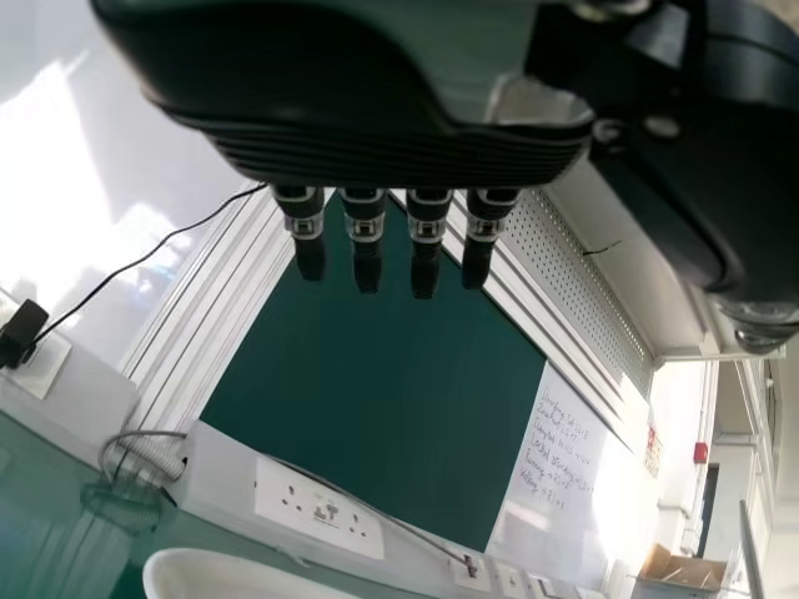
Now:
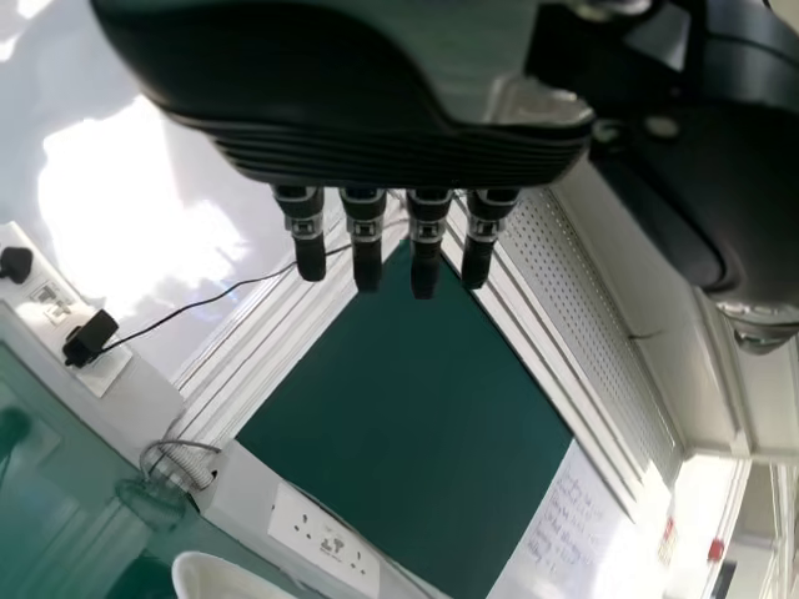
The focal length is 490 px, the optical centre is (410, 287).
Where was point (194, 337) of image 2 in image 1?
[135, 317]
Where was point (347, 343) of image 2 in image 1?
[300, 296]
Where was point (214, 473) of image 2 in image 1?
[184, 460]
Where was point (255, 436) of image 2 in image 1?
[220, 412]
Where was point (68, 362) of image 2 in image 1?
[1, 365]
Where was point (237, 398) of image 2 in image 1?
[194, 375]
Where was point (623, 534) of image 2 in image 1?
[610, 449]
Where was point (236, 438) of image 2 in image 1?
[201, 418]
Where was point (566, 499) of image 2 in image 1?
[549, 423]
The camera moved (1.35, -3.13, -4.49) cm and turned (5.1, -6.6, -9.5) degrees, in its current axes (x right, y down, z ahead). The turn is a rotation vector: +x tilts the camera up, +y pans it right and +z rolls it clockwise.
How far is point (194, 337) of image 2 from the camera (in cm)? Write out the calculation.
In image 1: (135, 317)
Lens distortion: too large to triangulate
Depth by eye: about 59.7 cm
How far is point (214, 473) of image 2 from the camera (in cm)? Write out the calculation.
In image 1: (184, 460)
Lens distortion: too large to triangulate
Depth by eye: about 55.2 cm
